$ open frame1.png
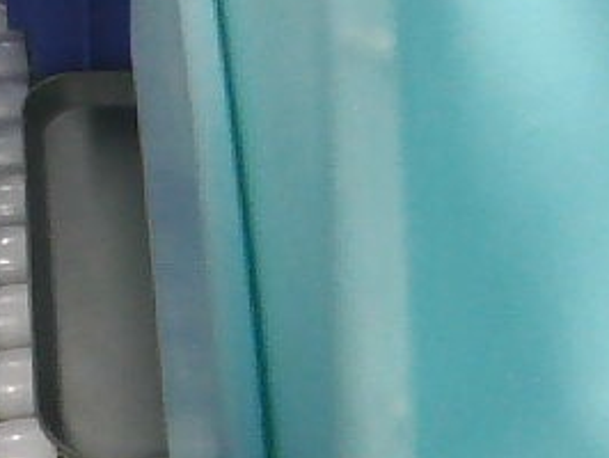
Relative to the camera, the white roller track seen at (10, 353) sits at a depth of 0.500 metres.
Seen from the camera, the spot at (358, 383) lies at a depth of 0.092 metres.
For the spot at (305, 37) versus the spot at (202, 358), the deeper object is the spot at (202, 358).
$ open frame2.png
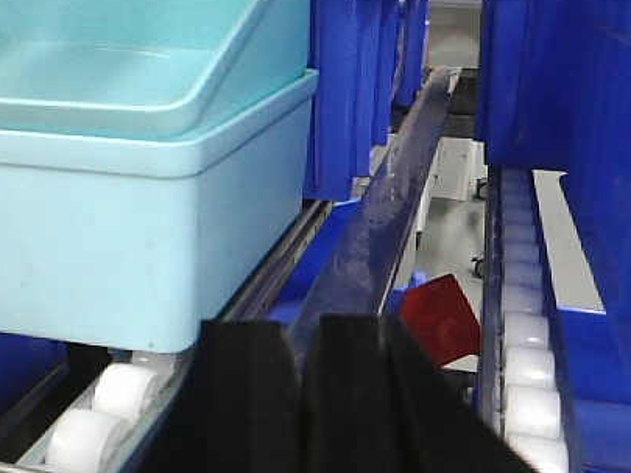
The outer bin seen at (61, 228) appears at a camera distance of 0.339 metres.
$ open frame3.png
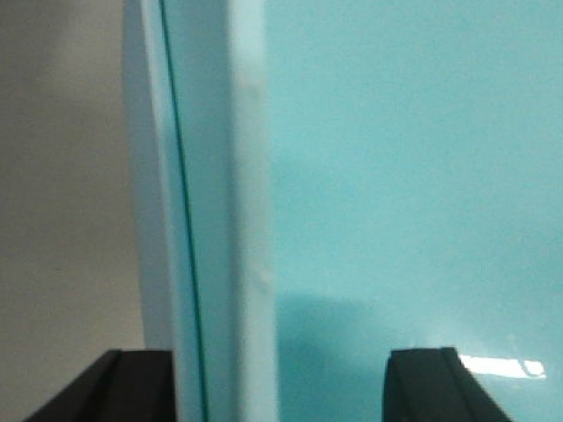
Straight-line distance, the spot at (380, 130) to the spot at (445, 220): 0.036 metres.
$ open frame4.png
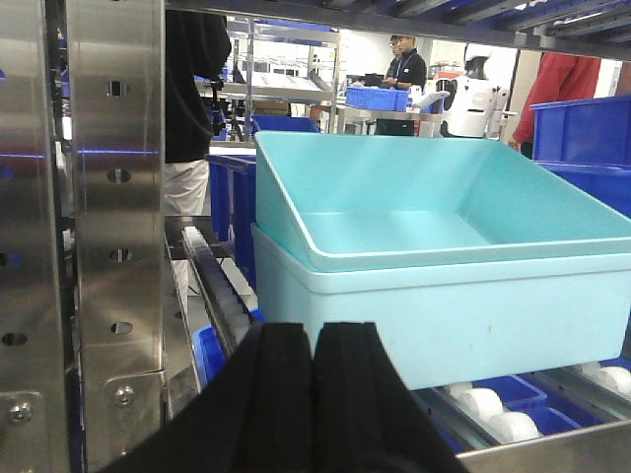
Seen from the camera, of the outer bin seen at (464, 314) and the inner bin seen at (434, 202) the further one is the inner bin.
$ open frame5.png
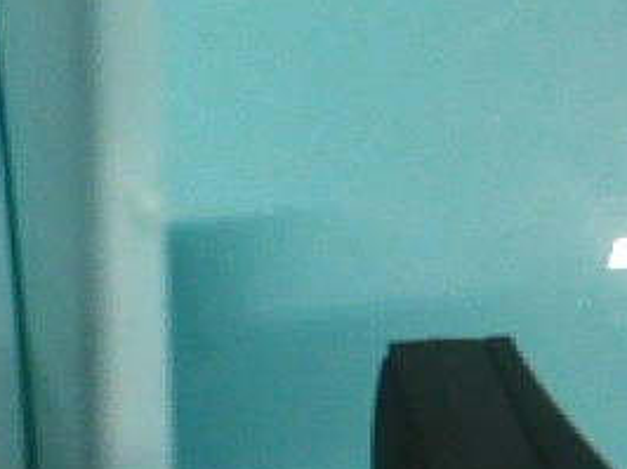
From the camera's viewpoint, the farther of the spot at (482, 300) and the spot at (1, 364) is the spot at (482, 300).
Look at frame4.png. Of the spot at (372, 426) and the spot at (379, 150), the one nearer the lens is the spot at (372, 426).
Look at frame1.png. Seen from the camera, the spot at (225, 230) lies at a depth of 0.111 metres.
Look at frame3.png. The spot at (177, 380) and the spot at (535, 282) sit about 0.147 metres from each other.
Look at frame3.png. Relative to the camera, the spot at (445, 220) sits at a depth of 0.196 metres.
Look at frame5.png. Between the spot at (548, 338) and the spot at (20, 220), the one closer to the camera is the spot at (20, 220).
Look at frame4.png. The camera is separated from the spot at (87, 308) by 0.311 metres.
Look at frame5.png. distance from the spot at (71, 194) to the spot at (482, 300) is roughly 0.128 metres
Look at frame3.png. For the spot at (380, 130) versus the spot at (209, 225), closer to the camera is the spot at (209, 225).
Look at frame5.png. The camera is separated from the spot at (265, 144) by 0.190 metres.
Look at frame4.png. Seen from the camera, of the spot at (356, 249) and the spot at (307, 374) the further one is the spot at (356, 249).
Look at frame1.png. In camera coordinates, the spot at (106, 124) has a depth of 0.593 metres.
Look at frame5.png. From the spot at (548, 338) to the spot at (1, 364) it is 0.131 metres.
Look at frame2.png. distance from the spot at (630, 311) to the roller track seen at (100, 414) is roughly 0.249 metres
